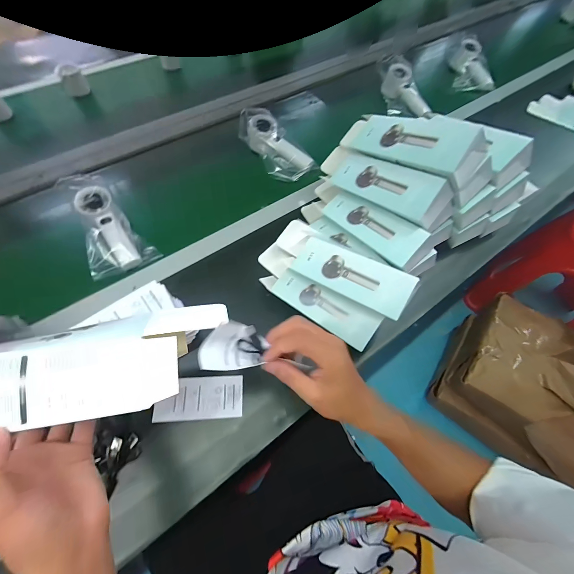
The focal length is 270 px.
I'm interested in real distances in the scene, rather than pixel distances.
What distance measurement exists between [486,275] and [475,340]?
0.35m

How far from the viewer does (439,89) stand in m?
0.84

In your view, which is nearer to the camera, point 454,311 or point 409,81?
point 409,81

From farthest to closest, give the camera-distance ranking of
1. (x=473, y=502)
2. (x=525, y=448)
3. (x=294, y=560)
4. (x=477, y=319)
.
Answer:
(x=477, y=319) → (x=525, y=448) → (x=294, y=560) → (x=473, y=502)

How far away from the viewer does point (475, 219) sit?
46.5cm

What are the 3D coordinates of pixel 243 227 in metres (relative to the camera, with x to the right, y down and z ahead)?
(-0.086, -0.117, 0.538)

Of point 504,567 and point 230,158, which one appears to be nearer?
point 504,567

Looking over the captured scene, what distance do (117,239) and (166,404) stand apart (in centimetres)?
28.4

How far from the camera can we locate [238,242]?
58.3cm

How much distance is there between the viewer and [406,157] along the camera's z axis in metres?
0.37

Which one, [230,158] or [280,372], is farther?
[230,158]

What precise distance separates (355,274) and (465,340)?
37.96 inches

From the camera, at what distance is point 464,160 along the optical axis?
0.35 metres

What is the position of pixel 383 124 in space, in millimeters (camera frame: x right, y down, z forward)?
(140, -238, 401)

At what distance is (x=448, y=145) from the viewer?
1.100ft

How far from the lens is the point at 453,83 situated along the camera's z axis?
2.671ft

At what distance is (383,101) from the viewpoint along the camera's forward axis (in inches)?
30.00

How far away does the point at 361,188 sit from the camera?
41.6cm

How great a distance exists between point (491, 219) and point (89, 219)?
2.328ft

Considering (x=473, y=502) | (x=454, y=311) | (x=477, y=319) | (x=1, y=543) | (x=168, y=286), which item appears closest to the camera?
(x=1, y=543)

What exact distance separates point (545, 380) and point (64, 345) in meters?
1.20

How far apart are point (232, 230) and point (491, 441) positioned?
3.696 feet

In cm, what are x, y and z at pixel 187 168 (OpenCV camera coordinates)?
(-27.8, -33.1, 76.5)
